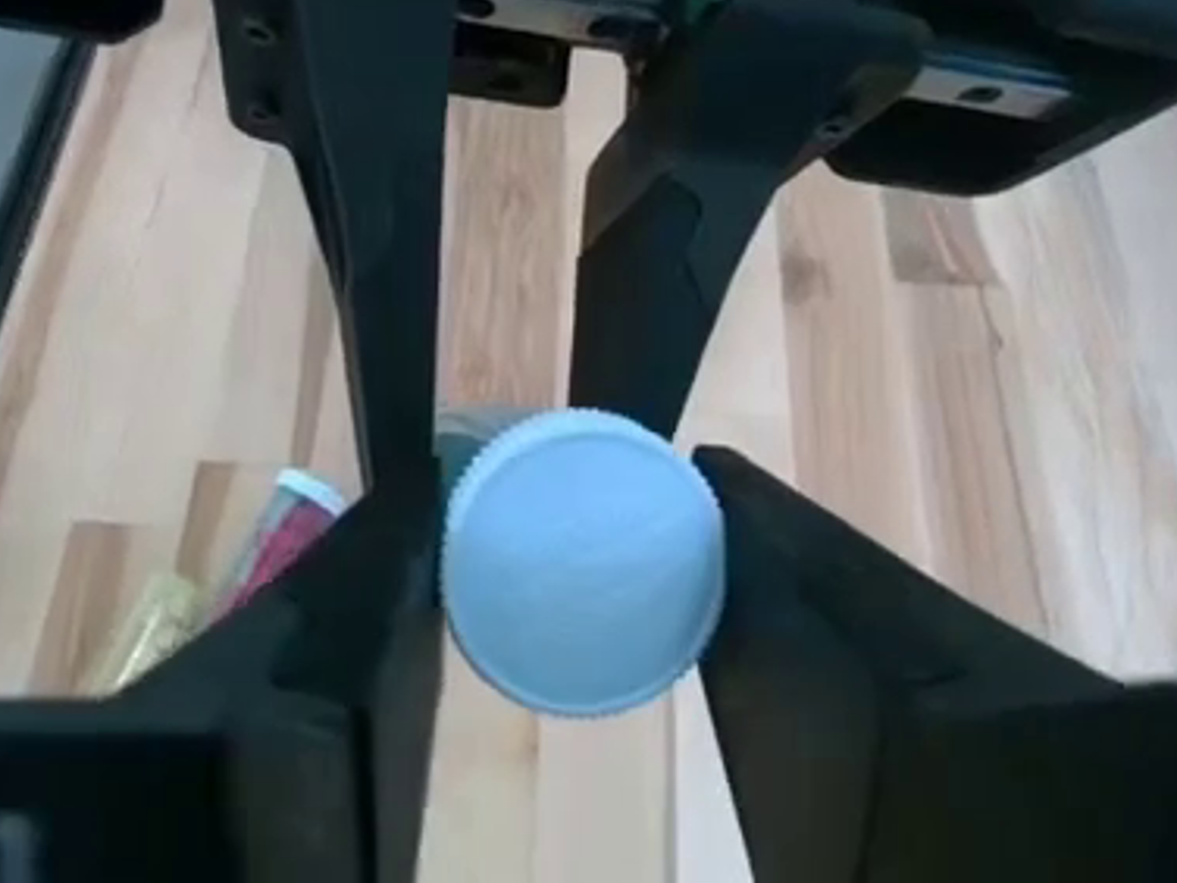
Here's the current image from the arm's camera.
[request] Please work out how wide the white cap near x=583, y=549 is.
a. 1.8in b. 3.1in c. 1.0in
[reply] c
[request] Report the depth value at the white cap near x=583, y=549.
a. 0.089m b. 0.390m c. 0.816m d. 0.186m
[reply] a
